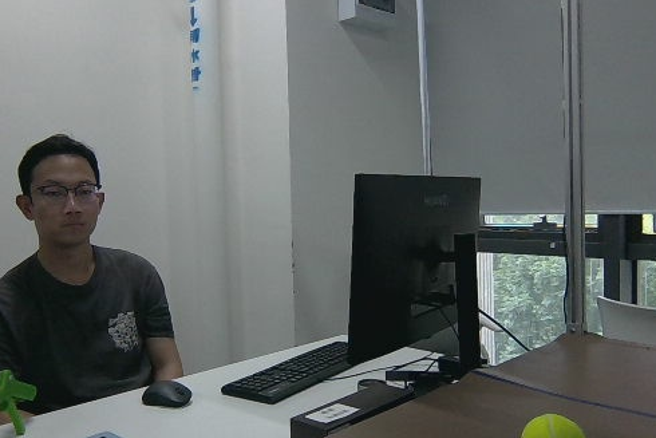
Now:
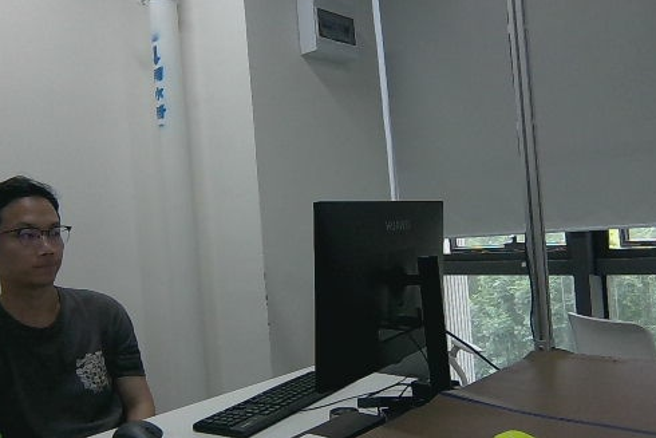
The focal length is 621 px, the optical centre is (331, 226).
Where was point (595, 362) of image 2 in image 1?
[628, 348]
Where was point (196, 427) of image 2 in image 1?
[224, 390]
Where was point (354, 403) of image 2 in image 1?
[382, 376]
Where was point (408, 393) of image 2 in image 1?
[435, 368]
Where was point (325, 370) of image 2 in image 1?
[357, 342]
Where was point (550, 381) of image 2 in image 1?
[583, 365]
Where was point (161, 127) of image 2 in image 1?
[195, 90]
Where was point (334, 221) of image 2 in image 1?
[373, 194]
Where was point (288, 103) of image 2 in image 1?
[323, 71]
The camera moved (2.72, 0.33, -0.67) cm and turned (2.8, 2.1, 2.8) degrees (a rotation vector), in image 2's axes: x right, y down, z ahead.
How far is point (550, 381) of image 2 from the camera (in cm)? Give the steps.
In image 1: (583, 365)
Lens distortion: small
Corrected for the turn = (583, 365) rotated by (-2.8, -2.1, -2.8) degrees = (567, 383)
Shift in x = 567 - 550 = 17 px
Pixels from centre = 567 - 331 = 236 px
Depth = (focal length * move right - pixels from centre * move ahead) / shift = (621 * 2.72 - 236 * (-0.67)) / 17 = (1689.12 - (-158.12)) / 17 = 1847.24 / 17 = 108.7 cm
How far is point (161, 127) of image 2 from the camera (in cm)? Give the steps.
In image 1: (195, 90)
Lens distortion: small
Corrected for the turn = (195, 90) rotated by (-2.8, -2.1, -2.8) degrees = (167, 128)
Shift in x = 167 - 161 = 6 px, too small to triangulate
Depth by eye ≈ 260.5 cm
